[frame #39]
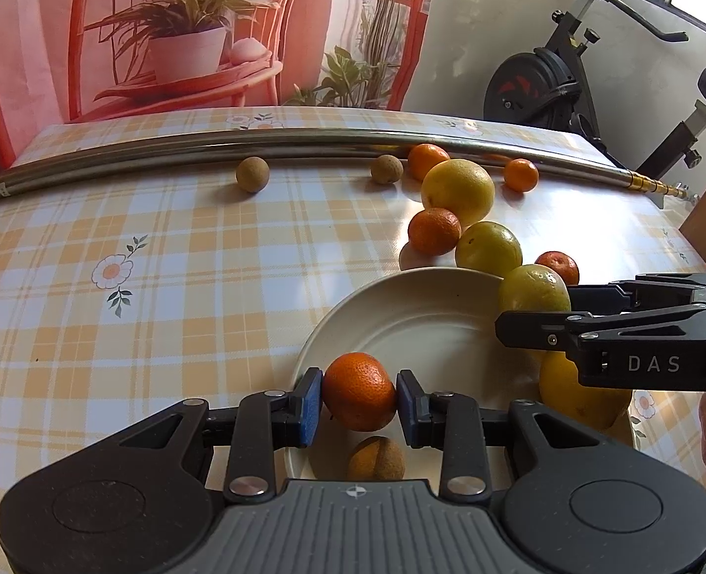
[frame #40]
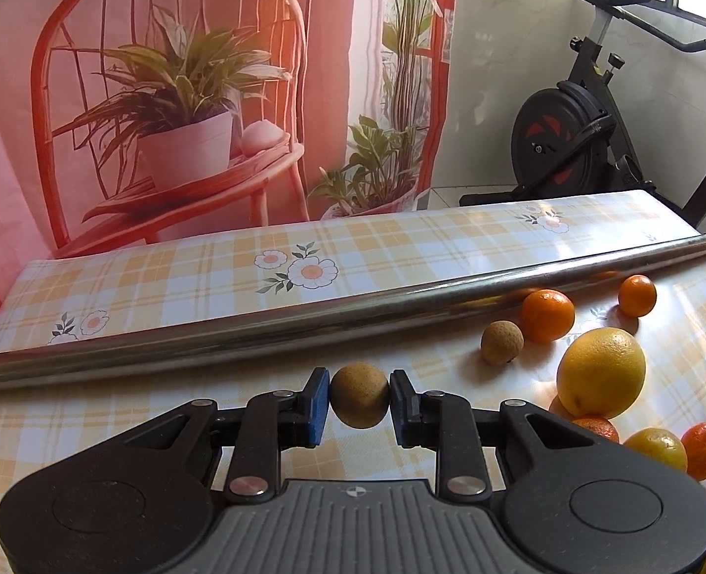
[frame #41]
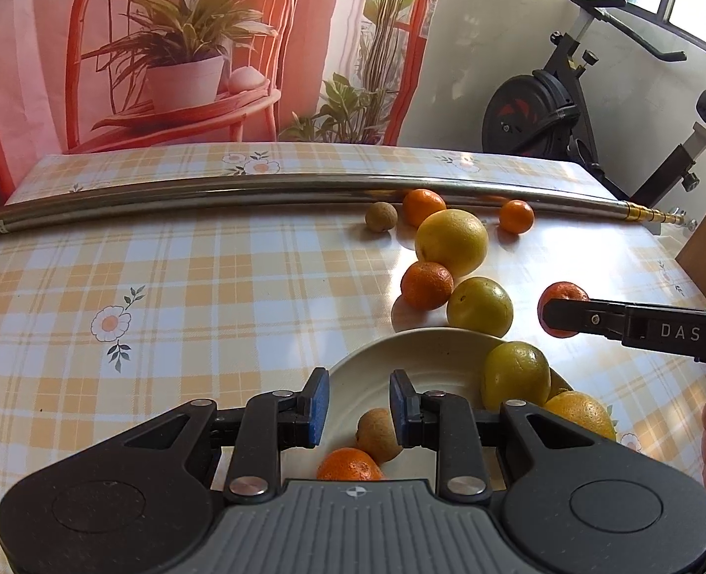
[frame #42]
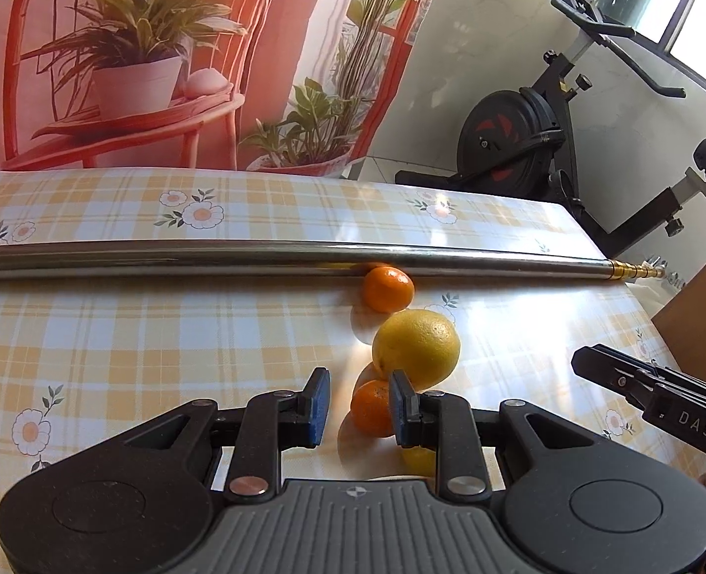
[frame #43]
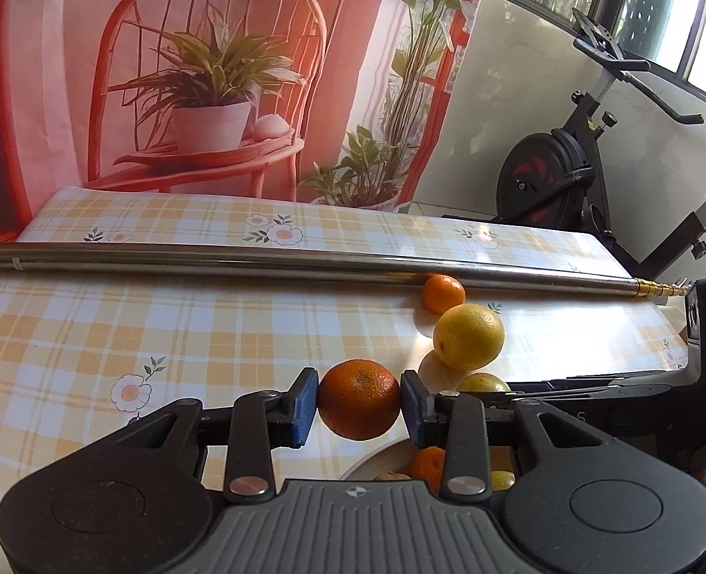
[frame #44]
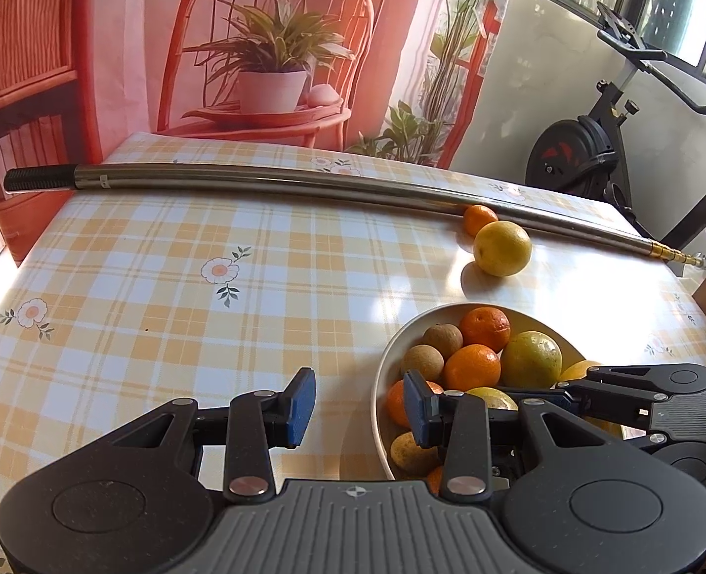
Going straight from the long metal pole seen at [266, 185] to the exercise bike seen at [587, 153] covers 126cm.
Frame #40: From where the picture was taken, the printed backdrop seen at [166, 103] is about 37cm away.
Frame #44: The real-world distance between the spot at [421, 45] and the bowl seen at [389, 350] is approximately 81cm.
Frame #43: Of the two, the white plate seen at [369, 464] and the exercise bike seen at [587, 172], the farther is the exercise bike.
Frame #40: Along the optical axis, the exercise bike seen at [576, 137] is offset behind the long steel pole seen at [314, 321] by 73cm.
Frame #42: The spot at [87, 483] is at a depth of 5cm.
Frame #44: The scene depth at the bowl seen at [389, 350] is 23cm.
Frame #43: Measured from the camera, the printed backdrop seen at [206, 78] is 47cm away.
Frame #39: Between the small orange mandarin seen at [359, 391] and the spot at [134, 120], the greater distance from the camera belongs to the spot at [134, 120].
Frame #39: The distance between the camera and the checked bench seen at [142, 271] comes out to 22cm.
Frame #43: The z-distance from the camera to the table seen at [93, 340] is 24cm.
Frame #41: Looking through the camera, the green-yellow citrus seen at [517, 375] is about 19cm away.
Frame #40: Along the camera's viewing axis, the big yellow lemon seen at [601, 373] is 16cm out.
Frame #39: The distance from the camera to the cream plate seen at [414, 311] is 22cm.
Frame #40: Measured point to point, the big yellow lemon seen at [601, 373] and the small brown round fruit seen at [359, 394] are 13cm apart.
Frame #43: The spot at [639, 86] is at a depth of 86cm.
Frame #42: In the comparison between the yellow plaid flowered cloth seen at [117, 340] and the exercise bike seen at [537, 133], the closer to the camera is the yellow plaid flowered cloth.
